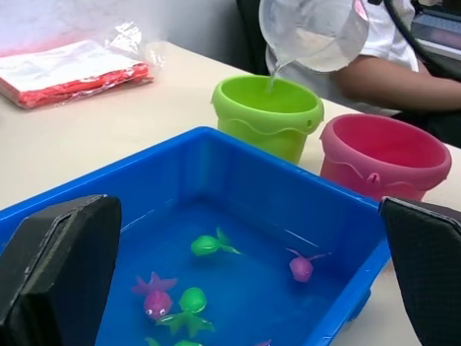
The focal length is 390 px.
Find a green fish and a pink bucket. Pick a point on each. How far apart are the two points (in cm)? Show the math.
Green fish: pixel (207, 244), depth ≈ 31.8 cm
Pink bucket: pixel (381, 171), depth ≈ 30.1 cm
Offset in the image plane ≈ 14.9 cm
Depth offset = 31.8 − 30.1 = 1.7 cm
Total distance = √(offset in the image plane² + depth offset²) = √(14.9² + 1.7²) = 15.0 cm
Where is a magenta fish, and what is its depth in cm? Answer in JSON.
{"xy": [157, 305], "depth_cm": 25.7}
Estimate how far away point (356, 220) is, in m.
0.29
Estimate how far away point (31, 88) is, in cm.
51.7
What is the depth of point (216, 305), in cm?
27.4
